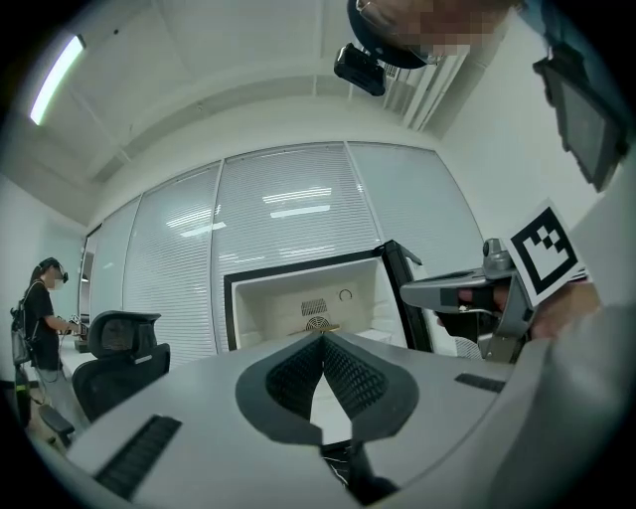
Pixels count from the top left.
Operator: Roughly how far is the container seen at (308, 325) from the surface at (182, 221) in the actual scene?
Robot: 114.9 cm
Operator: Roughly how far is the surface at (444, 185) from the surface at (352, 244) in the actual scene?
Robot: 110.1 cm
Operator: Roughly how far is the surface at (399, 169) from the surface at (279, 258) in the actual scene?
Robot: 116.2 cm
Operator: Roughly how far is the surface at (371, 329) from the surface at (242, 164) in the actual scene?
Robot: 135.8 cm
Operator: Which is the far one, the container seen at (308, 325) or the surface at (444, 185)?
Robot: the surface at (444, 185)
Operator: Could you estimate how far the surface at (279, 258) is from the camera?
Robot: 83.4 cm
